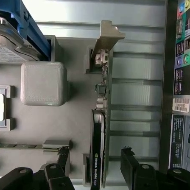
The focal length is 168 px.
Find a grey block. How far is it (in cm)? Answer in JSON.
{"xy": [44, 82], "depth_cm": 10.6}
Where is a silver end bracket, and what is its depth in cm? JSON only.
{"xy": [107, 37], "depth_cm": 12.9}
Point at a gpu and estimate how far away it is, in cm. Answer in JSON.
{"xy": [98, 144], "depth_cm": 17.8}
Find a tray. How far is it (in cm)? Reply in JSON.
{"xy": [75, 123], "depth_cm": 25.0}
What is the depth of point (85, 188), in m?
0.260
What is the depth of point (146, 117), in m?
0.255
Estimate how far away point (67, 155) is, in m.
0.136
